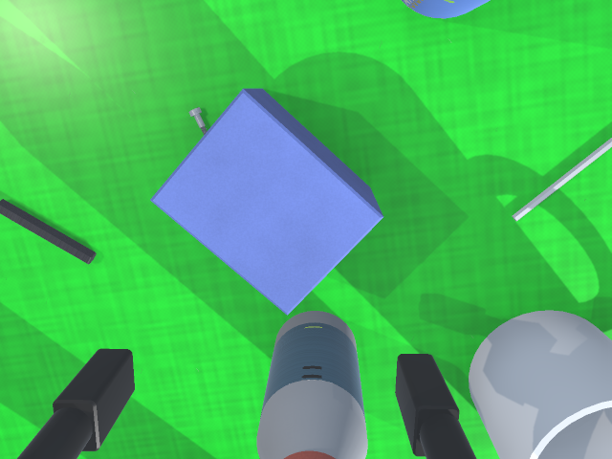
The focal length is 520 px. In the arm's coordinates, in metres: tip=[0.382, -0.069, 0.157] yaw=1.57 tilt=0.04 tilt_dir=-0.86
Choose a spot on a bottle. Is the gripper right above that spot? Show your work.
Bottle: pixel (314, 393)
Where the gripper would land: (286, 272)
Offset right in the image ~ 0.012 m
Offset up in the image ~ -0.045 m
Image right, in the arm's axes = (cos(yaw), sin(yaw)) = (cos(1.57), sin(1.57)) = (0.001, 1.000)
Image up, in the arm's axes = (-sin(yaw), cos(yaw)) = (-1.000, 0.001)
Move = offset right * image right + offset up * image up = 0.012 * (0.001, 1.000) + (-0.045) * (-1.000, 0.001) = (0.045, 0.012) m
New position = tip + move = (0.382, -0.069) + (0.045, 0.012) = (0.427, -0.057) m
Distance to move = sqrt(0.045**2 + 0.012**2) = 0.047 m
Lined up (within 0.02 m)? 0.047 >= 0.02, so no
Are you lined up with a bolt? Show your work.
Bolt: pixel (198, 119)
Where the gripper would land: (286, 272)
Offset right in the image ~ -0.048 m
Offset up in the image ~ 0.056 m
Image right, in the arm's axes = (cos(yaw), sin(yaw)) = (cos(1.57), sin(1.57)) = (0.001, 1.000)
Image up, in the arm's axes = (-sin(yaw), cos(yaw)) = (-1.000, 0.001)
Move = offset right * image right + offset up * image up = -0.048 * (0.001, 1.000) + 0.056 * (-1.000, 0.001) = (-0.056, -0.048) m
New position = tip + move = (0.382, -0.069) + (-0.056, -0.048) = (0.326, -0.117) m
Distance to move = sqrt((-0.056)**2 + (-0.048)**2) = 0.074 m
Lined up (within 0.02 m)? 0.074 >= 0.02, so no
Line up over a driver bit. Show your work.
Driver bit: pixel (46, 231)
Where the gripper would land: (286, 272)
Offset right in the image ~ -0.128 m
Offset up in the image ~ -0.002 m
Image right, in the arm's axes = (cos(yaw), sin(yaw)) = (cos(1.57), sin(1.57)) = (0.001, 1.000)
Image up, in the arm's axes = (-sin(yaw), cos(yaw)) = (-1.000, 0.001)
Move = offset right * image right + offset up * image up = -0.128 * (0.001, 1.000) + (-0.002) * (-1.000, 0.001) = (0.002, -0.128) m
New position = tip + move = (0.382, -0.069) + (0.002, -0.128) = (0.384, -0.197) m
Distance to move = sqrt(0.002**2 + (-0.128)**2) = 0.128 m
Lined up already (within 0.02 m)? 0.128 >= 0.02, so no
